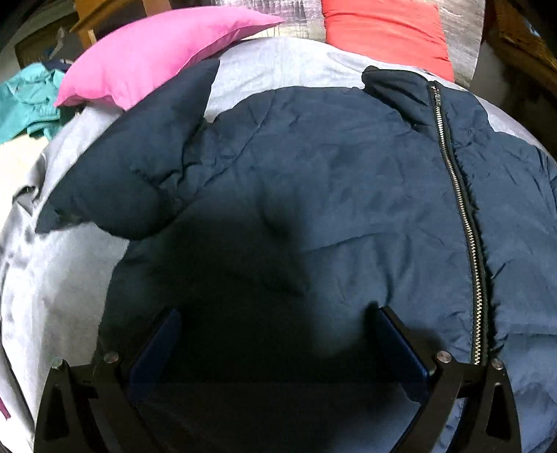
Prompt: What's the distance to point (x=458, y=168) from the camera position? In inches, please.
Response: 6.1 inches.

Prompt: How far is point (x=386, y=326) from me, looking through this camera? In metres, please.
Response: 0.090 metres.

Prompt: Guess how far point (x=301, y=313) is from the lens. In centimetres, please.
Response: 10.5 centimetres.

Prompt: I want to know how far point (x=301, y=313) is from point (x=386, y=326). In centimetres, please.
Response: 4.3 centimetres.

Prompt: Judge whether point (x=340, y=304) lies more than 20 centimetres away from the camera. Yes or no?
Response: No.

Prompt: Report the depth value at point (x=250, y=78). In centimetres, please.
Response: 31.8 centimetres.

